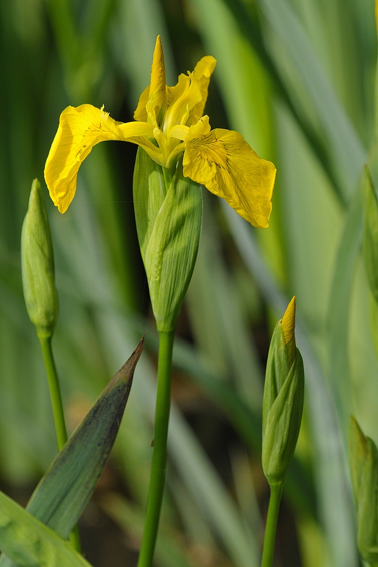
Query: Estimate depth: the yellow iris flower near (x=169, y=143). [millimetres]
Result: The yellow iris flower near (x=169, y=143) sits about 293 mm away.
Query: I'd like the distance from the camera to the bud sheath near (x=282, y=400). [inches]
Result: I'd say 11.1 in.
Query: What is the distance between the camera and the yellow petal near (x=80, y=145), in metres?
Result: Approximately 0.279 m.
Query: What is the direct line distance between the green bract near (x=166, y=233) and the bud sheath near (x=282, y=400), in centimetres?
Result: Roughly 7.5 cm.
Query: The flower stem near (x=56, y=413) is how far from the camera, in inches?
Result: Its depth is about 11.7 in.
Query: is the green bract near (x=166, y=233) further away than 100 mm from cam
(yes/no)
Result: yes
